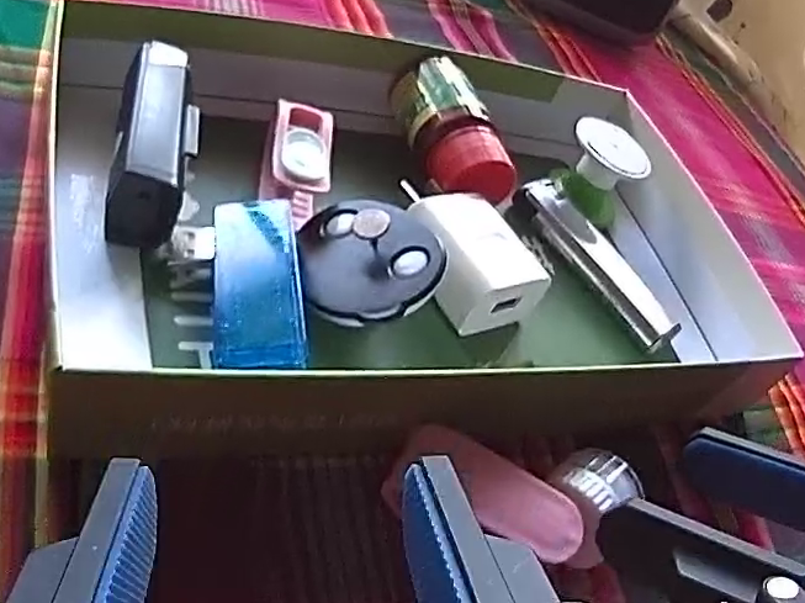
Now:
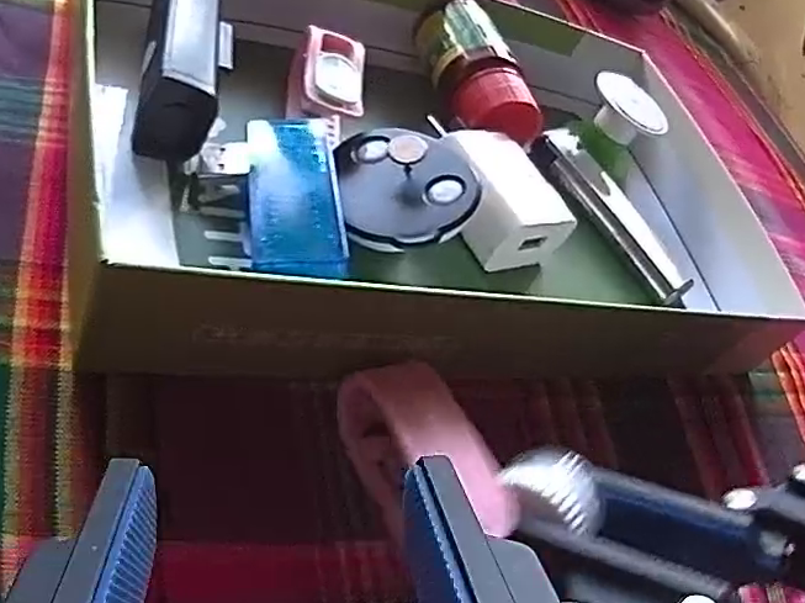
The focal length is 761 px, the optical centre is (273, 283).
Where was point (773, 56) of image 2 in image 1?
[776, 73]
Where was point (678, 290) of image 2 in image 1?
[665, 336]
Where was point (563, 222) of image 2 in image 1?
[537, 281]
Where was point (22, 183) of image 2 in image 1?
[1, 278]
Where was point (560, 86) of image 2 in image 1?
[544, 134]
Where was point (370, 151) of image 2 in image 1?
[339, 225]
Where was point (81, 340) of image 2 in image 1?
[51, 433]
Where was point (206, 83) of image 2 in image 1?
[168, 173]
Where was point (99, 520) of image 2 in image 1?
on the gripper
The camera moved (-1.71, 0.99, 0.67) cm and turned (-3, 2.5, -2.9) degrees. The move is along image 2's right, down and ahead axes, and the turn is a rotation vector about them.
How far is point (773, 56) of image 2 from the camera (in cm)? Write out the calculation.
Match in image 1: (776, 73)
Lens distortion: too large to triangulate
Depth by eye ~ 58.1 cm
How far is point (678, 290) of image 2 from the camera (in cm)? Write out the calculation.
Match in image 1: (665, 336)
Lens distortion: too large to triangulate
Depth by eye ~ 23.9 cm
